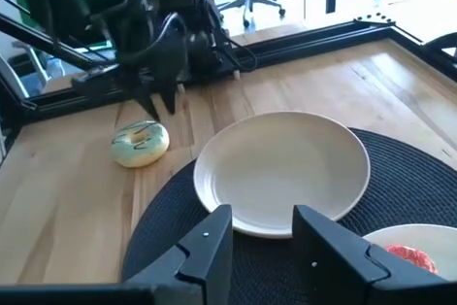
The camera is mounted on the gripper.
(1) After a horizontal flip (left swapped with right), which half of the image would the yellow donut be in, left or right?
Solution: Right.
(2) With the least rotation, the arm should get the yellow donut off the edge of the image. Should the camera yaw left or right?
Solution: Right.
